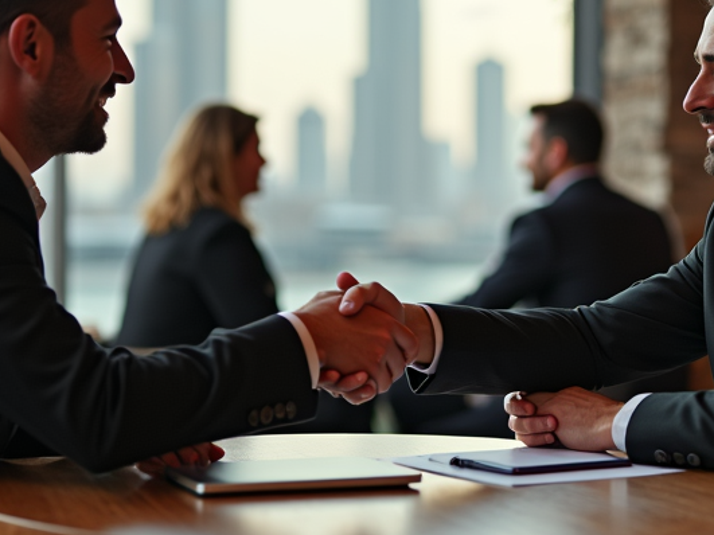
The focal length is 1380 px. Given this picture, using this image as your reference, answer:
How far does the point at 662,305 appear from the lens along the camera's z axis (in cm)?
211

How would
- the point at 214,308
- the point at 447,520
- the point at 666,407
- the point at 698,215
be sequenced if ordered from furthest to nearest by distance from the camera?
the point at 698,215 → the point at 214,308 → the point at 666,407 → the point at 447,520

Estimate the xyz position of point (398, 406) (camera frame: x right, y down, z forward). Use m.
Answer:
(0.13, 0.44, 4.40)

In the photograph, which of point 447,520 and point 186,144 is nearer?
point 447,520

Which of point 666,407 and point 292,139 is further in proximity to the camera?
point 292,139

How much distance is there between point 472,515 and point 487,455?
0.35 m

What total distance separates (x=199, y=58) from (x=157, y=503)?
4.66 metres

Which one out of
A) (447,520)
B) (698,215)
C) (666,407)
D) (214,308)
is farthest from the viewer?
(698,215)

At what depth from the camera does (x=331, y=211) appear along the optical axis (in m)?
6.20

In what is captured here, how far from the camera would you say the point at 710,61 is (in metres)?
1.99

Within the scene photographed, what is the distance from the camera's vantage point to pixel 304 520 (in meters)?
1.34

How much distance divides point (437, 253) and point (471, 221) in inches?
9.2

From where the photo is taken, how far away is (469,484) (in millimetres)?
1558

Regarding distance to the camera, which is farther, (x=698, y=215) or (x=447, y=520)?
(x=698, y=215)

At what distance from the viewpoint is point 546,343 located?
201 cm

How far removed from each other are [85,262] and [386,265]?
4.45ft

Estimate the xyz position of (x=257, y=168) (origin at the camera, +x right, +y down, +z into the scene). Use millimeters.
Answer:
(-293, -292, 4063)

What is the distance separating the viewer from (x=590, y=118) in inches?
174

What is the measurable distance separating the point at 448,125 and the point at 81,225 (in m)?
1.73

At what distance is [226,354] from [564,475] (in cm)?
42

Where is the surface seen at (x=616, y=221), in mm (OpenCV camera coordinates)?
(788, -141, 4176)

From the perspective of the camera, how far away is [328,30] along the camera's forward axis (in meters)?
6.03

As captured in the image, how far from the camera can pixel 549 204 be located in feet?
13.8
